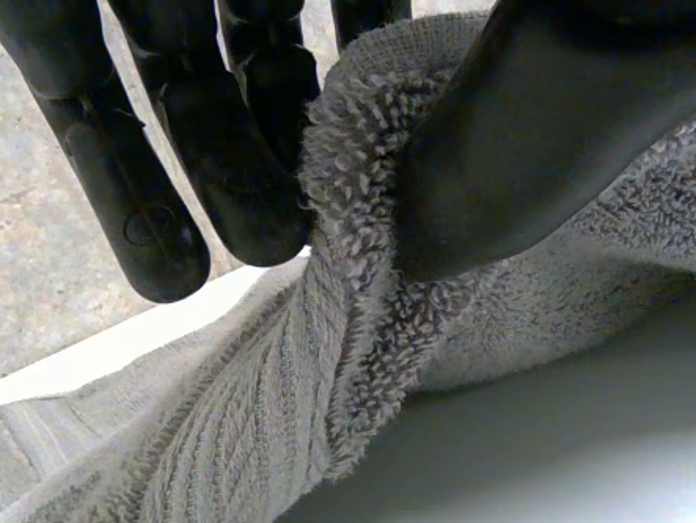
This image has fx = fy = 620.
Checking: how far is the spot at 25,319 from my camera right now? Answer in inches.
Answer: 21.7 inches from the camera.
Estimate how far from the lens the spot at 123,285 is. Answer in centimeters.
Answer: Its depth is about 59.4 centimeters.
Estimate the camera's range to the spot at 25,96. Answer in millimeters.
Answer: Close to 545 millimeters.
